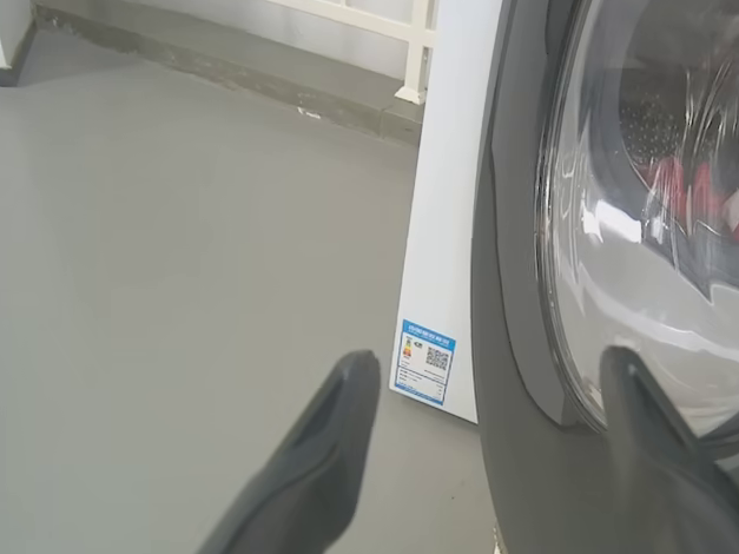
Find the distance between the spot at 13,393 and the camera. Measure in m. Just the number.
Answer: 0.724
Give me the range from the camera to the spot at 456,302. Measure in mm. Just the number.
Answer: 607
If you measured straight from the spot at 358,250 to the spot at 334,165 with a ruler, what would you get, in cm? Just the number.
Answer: 33.2
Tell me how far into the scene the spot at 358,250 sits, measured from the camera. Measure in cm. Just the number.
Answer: 102.8
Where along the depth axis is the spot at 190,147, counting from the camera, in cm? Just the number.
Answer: 129.7
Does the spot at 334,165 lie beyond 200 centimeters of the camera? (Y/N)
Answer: N
